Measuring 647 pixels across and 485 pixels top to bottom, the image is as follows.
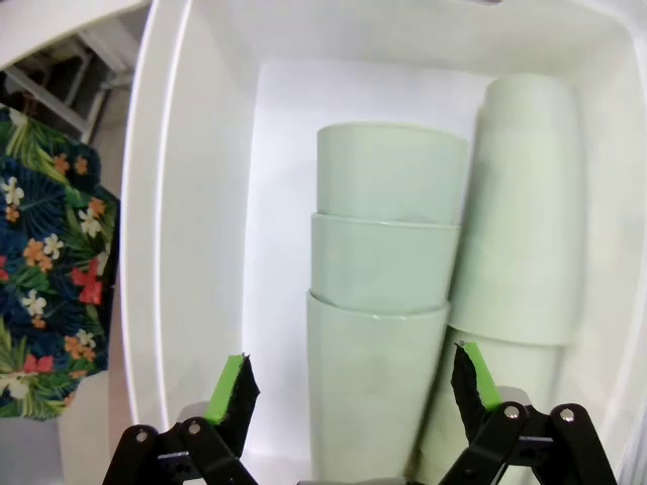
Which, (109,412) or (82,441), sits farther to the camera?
(82,441)

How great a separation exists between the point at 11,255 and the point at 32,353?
0.365 feet

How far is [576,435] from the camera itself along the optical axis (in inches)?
2.85

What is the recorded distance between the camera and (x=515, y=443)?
0.258 ft

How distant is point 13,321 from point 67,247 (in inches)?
4.72

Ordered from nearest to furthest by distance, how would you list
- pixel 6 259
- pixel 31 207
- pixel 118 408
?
pixel 6 259 < pixel 31 207 < pixel 118 408

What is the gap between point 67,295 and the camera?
14.64 inches

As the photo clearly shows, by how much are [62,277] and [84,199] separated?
0.367 ft

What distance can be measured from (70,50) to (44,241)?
7.245 feet

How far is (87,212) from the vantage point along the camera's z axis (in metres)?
0.41

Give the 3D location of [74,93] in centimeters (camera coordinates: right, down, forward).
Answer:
(-150.4, -93.8, 169.8)

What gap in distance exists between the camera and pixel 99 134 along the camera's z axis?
163.9 cm

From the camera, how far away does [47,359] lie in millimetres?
323

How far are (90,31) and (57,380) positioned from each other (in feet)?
5.94

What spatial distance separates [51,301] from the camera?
13.70 inches

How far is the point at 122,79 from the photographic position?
66.25 inches

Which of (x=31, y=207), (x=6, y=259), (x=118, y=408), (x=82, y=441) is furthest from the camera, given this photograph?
(x=82, y=441)

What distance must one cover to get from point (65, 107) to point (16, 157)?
1.62 meters

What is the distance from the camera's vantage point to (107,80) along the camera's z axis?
1700mm

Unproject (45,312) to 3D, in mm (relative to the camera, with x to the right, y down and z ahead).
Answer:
(-327, 74, 338)

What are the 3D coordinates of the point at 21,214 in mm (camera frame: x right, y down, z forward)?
(-335, -38, 306)

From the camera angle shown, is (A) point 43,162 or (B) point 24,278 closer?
(B) point 24,278

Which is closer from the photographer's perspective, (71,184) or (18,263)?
(18,263)
